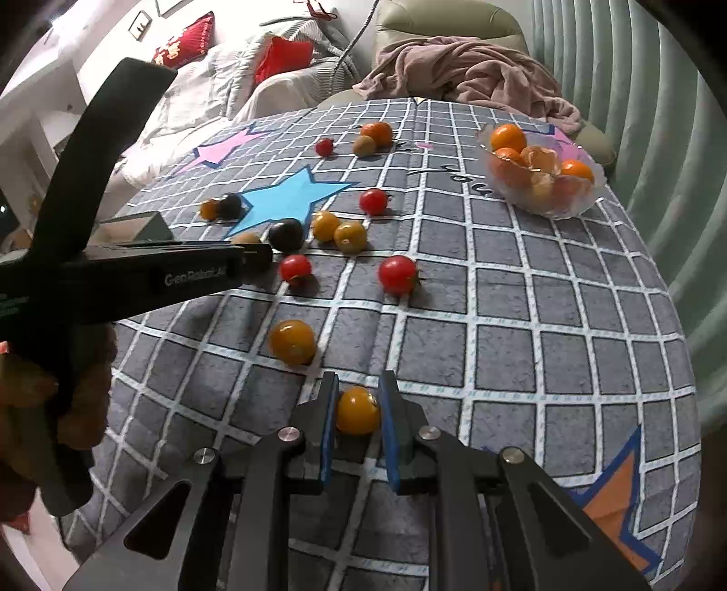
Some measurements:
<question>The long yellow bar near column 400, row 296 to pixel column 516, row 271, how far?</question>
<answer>can't see any long yellow bar</answer>
<question>distance camera the small orange tomato near column 357, row 411</question>
<answer>roughly 10.4 cm</answer>
<question>How far from the camera would you say pixel column 322, row 454 is?</question>
<answer>roughly 6.9 cm</answer>
